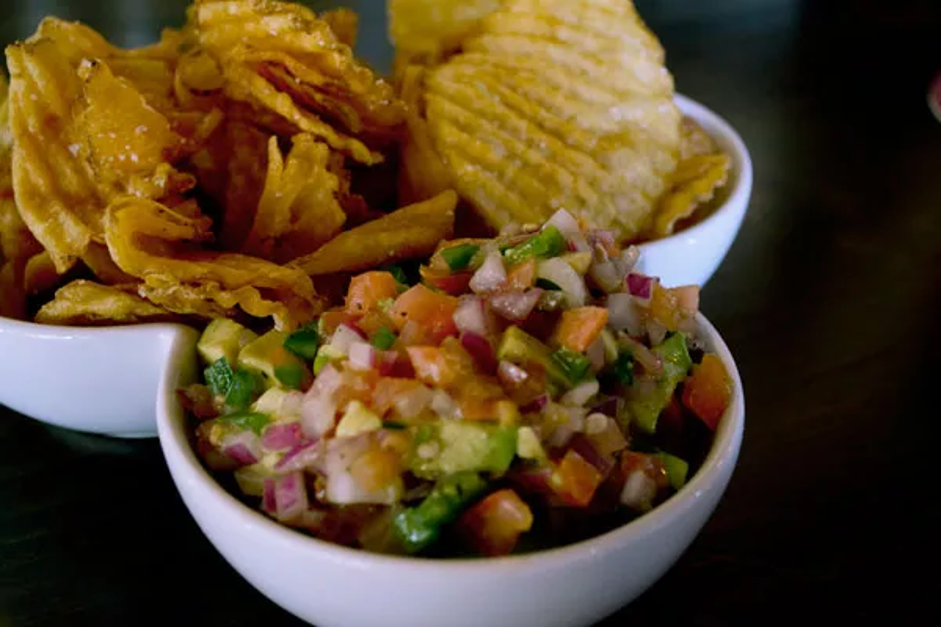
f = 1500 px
1. Which of these is closer to the viewer: the bowl rim @ (501,563) or the crinkle-cut chip @ (199,268)?
the bowl rim
2. Range to the diced tomato @ (708,391), in cm?
30.1 centimetres
3. Give the depth of the diced avocado cube @ (461,449) relative to the camera. In cm, please.
26.8 centimetres
4. Could you estimate how far the chopped green pepper @ (436,510) is from the camera, in cm?
26.6 centimetres
5. Can you tell how far the surface at (35,58) is from the camera, in cm?
34.6 centimetres
